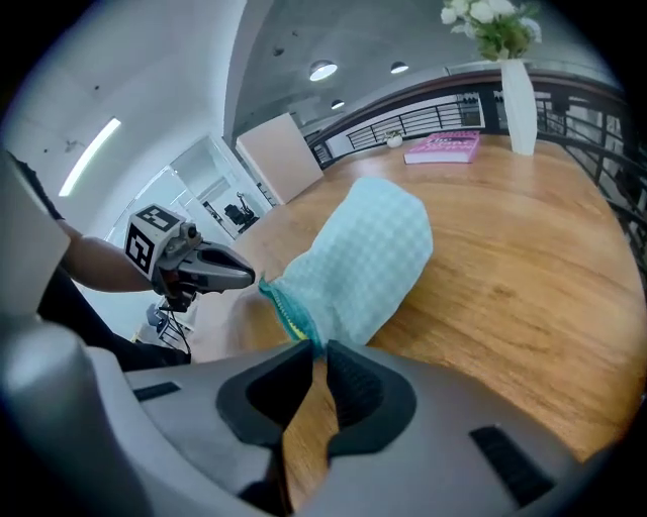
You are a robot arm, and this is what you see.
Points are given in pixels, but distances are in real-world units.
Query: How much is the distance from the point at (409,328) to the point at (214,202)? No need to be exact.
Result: 5655 millimeters
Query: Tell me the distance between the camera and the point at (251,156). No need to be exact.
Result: 473 millimeters
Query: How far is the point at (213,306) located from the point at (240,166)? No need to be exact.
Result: 3095 millimeters
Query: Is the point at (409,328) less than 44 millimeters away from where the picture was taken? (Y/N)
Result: N
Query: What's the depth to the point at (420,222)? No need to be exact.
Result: 107 millimeters
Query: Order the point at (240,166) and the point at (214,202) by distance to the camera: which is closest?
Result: The point at (240,166)
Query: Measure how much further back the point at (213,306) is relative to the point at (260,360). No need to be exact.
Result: 234 millimeters
